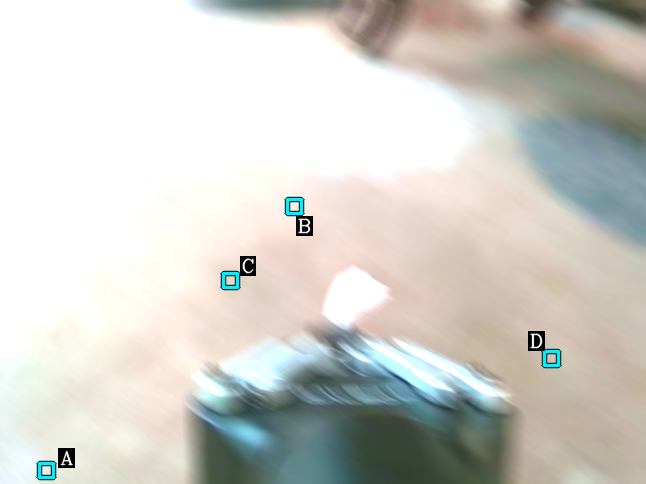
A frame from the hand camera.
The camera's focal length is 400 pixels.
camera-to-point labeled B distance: 376 mm.
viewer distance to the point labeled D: 300 mm.
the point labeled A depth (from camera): 198 mm.
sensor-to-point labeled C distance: 302 mm.
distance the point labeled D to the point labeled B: 249 mm.
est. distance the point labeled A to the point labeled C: 153 mm.
